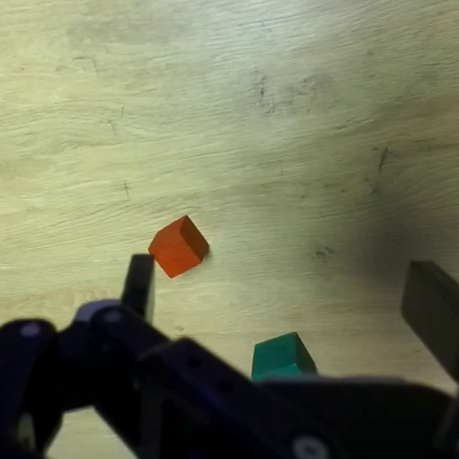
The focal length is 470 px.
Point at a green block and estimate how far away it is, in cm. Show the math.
Position in the image: (283, 356)
Opposite edges: (253, 359), (309, 353)
Size in pixels = sqrt((309 - 253)**2 + (359 - 353)**2) = 56 px
Real size ~ 6.0 cm
Distance = focal length * real size / size in pixels = 470 * 6.0 / 56 = 50.4 cm
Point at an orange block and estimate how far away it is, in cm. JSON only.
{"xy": [176, 247], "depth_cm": 44.3}
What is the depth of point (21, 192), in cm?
49.4
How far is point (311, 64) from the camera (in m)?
0.383
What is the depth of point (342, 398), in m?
0.091
